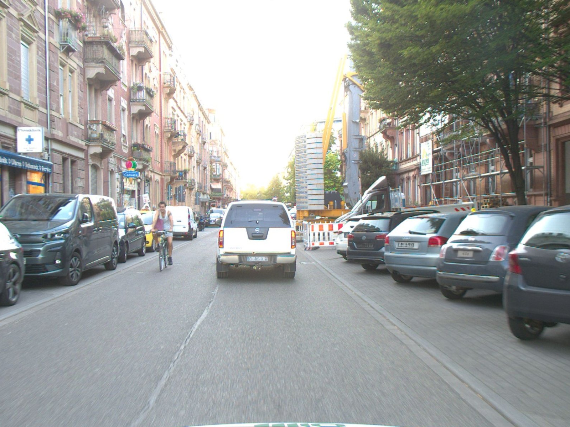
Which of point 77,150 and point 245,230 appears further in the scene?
point 77,150

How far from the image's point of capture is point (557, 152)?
931 inches

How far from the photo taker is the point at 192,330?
7.28 meters

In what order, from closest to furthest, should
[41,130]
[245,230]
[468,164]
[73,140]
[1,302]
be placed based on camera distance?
[1,302] → [245,230] → [41,130] → [73,140] → [468,164]

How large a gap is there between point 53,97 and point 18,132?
371cm

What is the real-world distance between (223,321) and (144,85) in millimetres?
30295

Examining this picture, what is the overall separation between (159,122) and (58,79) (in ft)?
77.8

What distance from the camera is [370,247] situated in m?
14.1

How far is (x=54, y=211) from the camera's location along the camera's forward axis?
14.3m

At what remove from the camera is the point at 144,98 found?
35815 mm

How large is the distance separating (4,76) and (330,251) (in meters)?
12.6

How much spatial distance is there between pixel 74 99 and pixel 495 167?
66.1ft

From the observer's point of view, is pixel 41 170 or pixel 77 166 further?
pixel 77 166

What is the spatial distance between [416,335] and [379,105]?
12408mm

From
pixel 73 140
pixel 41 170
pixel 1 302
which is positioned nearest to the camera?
pixel 1 302

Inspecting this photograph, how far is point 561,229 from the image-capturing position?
20.4ft

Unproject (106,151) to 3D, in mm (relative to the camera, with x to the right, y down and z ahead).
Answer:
(-8967, -2998, 28637)

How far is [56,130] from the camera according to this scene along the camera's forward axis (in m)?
21.7

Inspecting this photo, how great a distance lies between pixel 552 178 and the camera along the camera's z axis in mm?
24121

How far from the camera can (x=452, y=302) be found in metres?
9.46

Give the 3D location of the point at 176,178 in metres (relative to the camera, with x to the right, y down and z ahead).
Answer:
(-9.98, -3.03, 52.65)

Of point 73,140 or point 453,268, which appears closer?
point 453,268

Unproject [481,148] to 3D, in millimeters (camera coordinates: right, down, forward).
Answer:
(10689, -3378, 31539)
